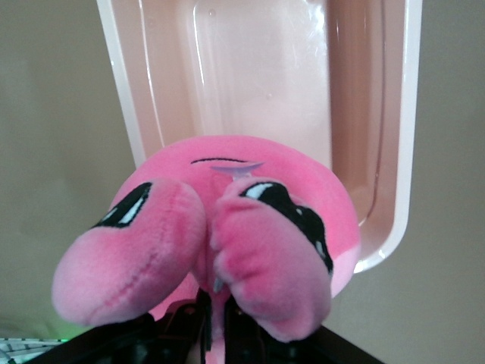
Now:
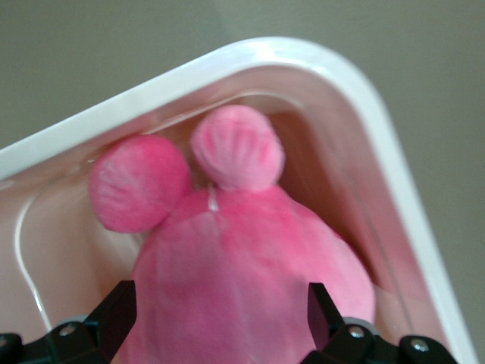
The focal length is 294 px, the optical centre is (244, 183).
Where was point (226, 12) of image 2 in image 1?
out of view
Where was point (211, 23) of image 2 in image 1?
out of view
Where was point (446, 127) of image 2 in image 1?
out of view
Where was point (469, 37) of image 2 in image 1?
out of view
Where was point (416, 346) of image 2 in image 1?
on the gripper
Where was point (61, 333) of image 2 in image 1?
on the gripper
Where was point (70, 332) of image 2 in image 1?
on the gripper
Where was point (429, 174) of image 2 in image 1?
[456, 60]
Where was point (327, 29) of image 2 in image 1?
out of view
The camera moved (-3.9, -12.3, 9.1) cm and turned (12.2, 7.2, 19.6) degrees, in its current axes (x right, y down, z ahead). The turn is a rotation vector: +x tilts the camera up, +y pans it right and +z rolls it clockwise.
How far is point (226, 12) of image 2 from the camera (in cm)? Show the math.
Same point in image 1: out of view, so can't triangulate
Depth ≈ 26.0 cm
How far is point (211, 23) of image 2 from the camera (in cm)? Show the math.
Same point in image 1: out of view, so can't triangulate
Depth ≈ 25.9 cm
